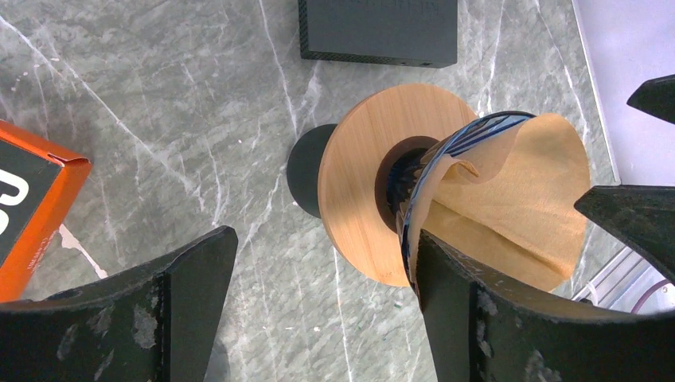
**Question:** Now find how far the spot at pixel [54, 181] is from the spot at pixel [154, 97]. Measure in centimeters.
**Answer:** My estimate is 9.6 centimeters.

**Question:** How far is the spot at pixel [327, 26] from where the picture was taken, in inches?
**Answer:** 11.5 inches or so.

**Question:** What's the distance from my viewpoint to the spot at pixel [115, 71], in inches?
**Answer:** It's 10.1 inches away.

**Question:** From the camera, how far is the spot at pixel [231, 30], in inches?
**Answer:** Somewhere near 11.3 inches.

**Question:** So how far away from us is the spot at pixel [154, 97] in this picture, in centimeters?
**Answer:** Estimated at 27.0 centimeters.

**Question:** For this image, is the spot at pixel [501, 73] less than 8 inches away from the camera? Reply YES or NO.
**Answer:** NO.

